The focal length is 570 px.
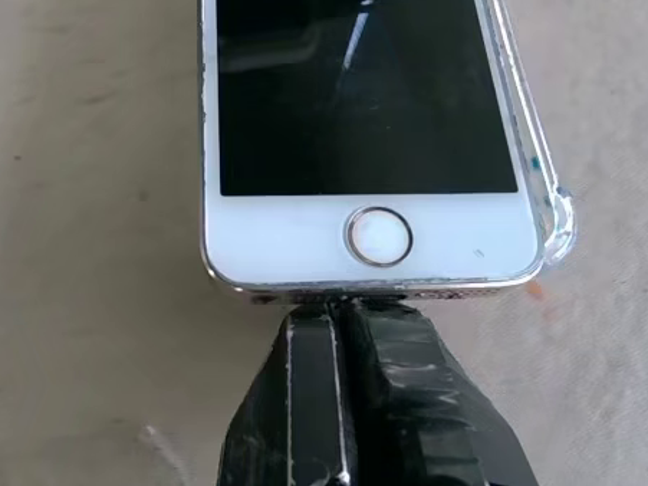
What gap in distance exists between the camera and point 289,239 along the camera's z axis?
9.3 centimetres

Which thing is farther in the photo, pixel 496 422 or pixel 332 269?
pixel 332 269

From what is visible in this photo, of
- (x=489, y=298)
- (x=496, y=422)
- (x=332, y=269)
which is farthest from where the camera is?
(x=489, y=298)

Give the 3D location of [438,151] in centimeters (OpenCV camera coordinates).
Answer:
(2.0, -1.6, 10.2)

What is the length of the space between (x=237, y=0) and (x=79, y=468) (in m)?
0.09

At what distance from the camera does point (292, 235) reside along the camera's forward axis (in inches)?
3.68

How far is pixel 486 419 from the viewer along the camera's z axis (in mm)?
65

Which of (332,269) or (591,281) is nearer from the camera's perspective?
(332,269)

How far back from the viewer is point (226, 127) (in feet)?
0.33

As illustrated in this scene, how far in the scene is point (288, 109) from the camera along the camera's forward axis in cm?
10.1

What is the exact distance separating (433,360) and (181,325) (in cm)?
5.3

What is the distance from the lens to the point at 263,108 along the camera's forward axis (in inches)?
3.97

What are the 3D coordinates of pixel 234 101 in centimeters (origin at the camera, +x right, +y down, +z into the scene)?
(-1.6, -2.5, 10.1)

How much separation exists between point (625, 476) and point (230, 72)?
0.342 ft

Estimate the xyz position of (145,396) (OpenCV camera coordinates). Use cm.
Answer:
(-3.4, 2.9, 10.4)

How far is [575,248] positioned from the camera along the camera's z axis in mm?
121

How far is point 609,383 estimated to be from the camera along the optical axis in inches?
4.44

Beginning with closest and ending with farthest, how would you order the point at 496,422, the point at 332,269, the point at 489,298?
the point at 496,422
the point at 332,269
the point at 489,298

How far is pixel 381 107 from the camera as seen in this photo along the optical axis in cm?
10.4

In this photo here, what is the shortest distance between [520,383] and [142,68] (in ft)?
0.34

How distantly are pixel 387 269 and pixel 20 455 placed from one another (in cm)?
7.5

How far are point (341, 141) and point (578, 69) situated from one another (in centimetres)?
6.8

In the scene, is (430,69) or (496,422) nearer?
(496,422)
